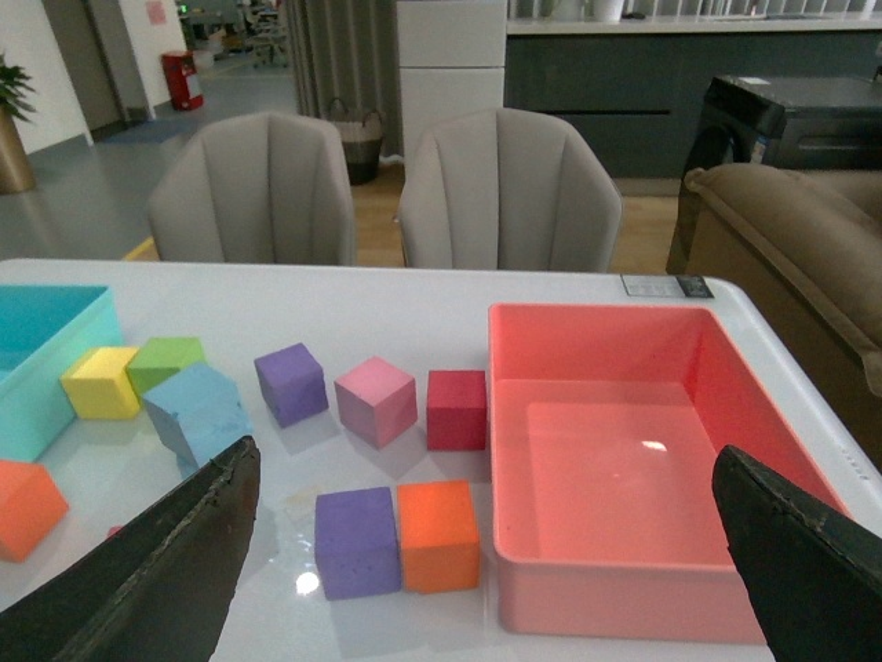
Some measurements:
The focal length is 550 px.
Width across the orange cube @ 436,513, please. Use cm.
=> 5.9
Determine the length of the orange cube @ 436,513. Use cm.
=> 8.4
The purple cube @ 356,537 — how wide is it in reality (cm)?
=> 6.2
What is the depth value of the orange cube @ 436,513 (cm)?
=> 43.0
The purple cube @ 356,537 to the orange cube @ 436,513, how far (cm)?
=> 6.4
